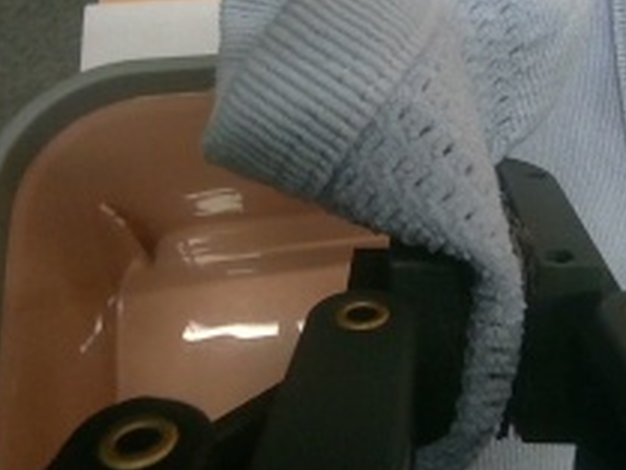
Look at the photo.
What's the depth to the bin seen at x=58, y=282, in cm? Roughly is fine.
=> 20 centimetres.
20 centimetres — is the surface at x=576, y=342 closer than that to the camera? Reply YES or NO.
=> YES.
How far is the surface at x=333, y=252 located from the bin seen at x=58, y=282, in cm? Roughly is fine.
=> 9 centimetres.
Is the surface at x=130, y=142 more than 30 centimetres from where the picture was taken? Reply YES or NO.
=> NO.
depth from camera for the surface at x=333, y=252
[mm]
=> 247 millimetres.
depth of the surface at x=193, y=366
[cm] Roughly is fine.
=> 23 centimetres.
